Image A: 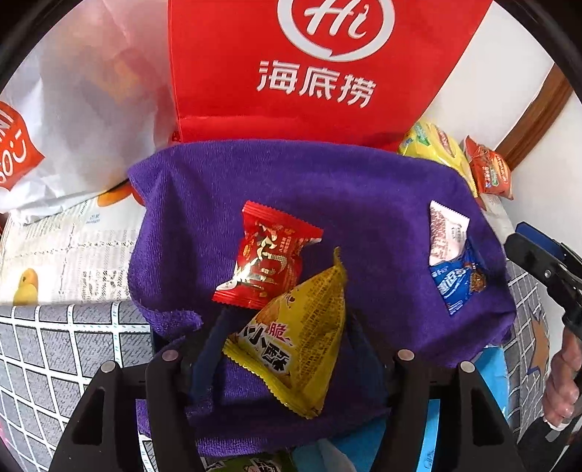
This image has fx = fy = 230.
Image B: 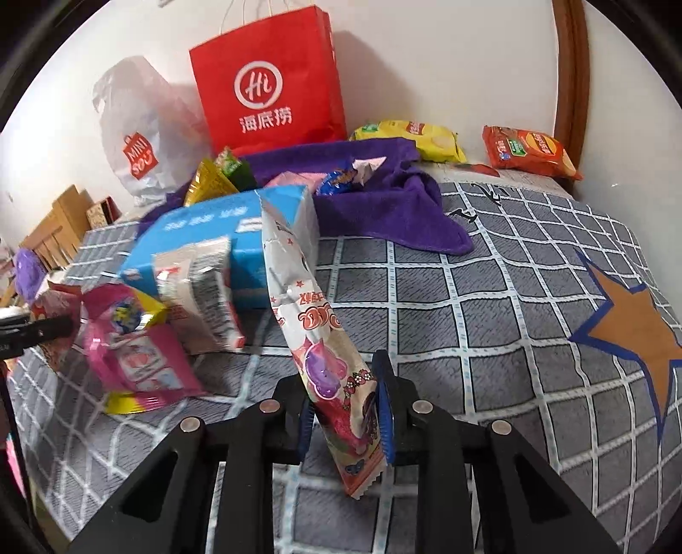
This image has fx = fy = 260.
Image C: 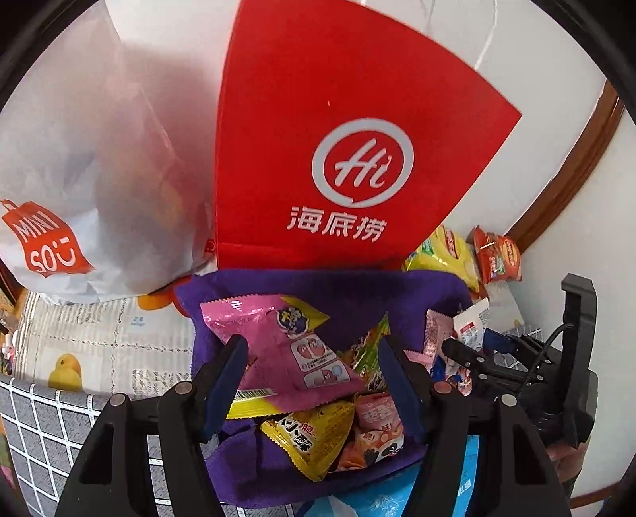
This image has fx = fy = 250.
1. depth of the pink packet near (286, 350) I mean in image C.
Its depth is about 0.155 meters.
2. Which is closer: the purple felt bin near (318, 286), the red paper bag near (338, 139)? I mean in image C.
The red paper bag is the nearer one.
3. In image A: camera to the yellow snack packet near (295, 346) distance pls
The camera is 0.095 meters from the yellow snack packet near (295, 346).
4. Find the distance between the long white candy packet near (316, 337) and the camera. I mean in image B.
Estimated at 0.084 meters.
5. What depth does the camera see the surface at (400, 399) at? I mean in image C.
0.080 meters or so.
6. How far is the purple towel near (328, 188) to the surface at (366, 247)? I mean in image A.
It's about 0.063 meters.
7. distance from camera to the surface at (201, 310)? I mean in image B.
About 0.143 meters.
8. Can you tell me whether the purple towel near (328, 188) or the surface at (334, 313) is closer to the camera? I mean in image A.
the surface at (334, 313)
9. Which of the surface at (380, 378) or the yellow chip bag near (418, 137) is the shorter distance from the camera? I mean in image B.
The surface at (380, 378) is in front.
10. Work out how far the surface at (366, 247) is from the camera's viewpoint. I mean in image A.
Estimated at 0.181 meters.
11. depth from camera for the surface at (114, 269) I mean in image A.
Estimated at 0.133 meters.
